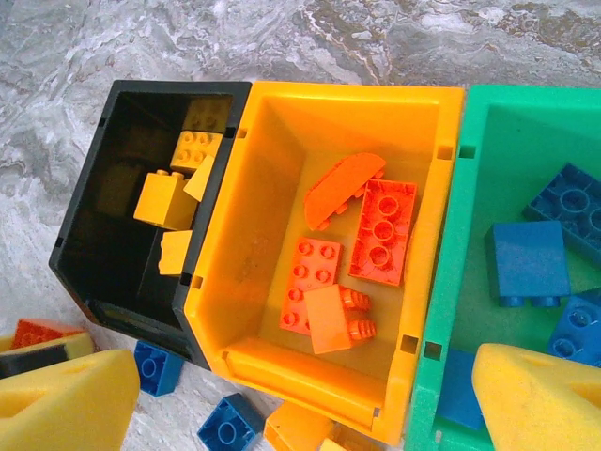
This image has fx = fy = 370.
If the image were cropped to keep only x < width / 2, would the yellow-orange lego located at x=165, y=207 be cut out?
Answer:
no
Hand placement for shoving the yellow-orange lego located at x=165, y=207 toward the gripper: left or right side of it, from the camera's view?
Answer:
left
